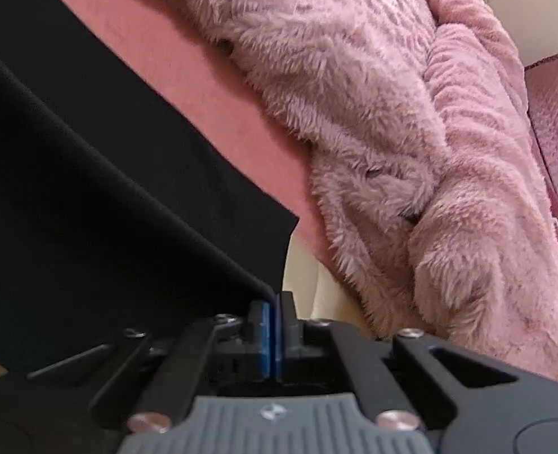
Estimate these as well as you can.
What distance separates the spot at pixel [279, 102] from the spot at pixel [458, 312]?
[1] 257 millimetres [2] 1107 millimetres [3] 533 millimetres
Answer:
[1] 257 millimetres
In the actual world, the spot at pixel [245, 230] is how far from the spot at pixel [544, 17]?
[1] 1869 millimetres [2] 2968 millimetres
Answer:
[2] 2968 millimetres
How far away does the spot at pixel [544, 17] sit from the point where this was shot?
[1] 2208 millimetres [2] 1304 millimetres
Answer:
[1] 2208 millimetres
How much more remote from the camera is the spot at pixel [279, 102] than the spot at pixel [111, 147]?
[1] 71 millimetres [2] 132 millimetres [3] 459 millimetres [4] 247 millimetres
Answer:
[2] 132 millimetres
